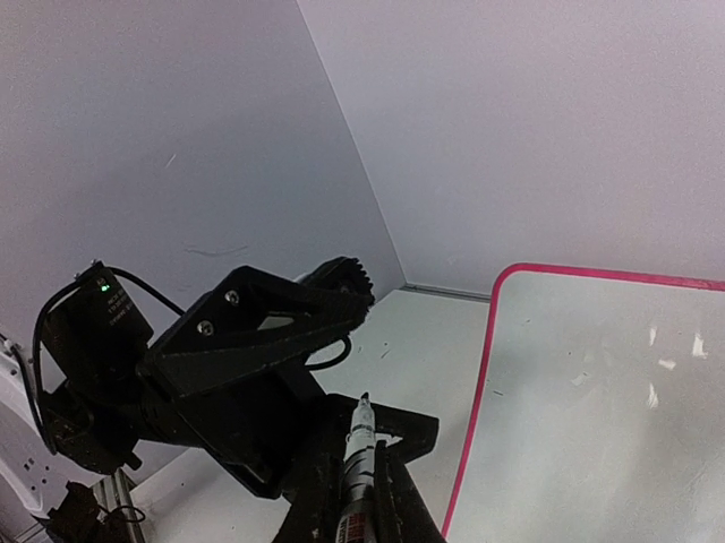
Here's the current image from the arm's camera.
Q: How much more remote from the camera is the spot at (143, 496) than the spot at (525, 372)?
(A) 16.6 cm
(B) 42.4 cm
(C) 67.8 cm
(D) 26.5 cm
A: D
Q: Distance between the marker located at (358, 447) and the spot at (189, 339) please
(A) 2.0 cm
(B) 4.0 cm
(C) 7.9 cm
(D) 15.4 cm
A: C
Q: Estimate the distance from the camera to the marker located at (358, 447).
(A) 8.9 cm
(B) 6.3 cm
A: A
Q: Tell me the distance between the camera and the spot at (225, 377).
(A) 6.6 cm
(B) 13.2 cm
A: B
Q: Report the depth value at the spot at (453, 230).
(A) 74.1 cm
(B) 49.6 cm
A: A
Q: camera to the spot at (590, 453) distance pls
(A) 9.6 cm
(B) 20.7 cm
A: B
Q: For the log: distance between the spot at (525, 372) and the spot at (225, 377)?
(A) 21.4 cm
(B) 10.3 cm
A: A
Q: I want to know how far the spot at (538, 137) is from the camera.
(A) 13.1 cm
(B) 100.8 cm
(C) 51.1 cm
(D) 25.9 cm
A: C
